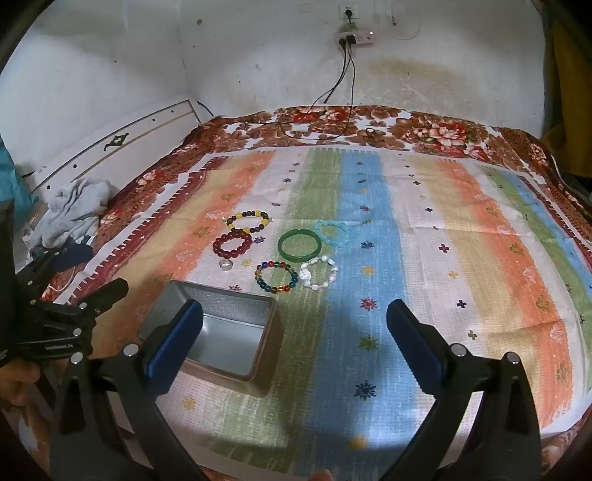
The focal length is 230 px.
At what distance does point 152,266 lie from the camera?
0.374 meters

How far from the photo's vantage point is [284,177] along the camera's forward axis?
60.4 centimetres

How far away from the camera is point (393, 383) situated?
193 millimetres

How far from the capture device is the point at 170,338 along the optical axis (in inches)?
2.91

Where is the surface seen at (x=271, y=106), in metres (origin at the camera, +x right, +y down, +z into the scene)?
(-0.134, -0.734, 1.100)

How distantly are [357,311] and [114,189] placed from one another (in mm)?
996

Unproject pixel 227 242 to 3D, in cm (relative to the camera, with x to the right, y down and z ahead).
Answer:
(-12.9, 0.5, 41.3)

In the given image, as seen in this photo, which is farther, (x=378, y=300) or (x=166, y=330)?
(x=378, y=300)

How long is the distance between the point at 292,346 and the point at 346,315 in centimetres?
8.1

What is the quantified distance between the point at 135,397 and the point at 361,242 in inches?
14.81

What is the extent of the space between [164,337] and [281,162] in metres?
0.676

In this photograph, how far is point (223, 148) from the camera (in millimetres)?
876

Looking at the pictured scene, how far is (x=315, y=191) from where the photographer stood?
1.732 feet

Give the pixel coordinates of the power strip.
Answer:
[356, 38]

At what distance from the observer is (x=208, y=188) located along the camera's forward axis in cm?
60.7

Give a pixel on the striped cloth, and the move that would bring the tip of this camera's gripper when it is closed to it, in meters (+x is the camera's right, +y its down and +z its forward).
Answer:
(463, 229), offset (0.337, -0.056, 0.241)

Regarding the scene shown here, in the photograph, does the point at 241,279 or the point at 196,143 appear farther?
the point at 196,143

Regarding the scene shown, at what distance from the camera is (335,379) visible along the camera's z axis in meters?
0.210

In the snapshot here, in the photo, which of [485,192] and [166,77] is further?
[166,77]
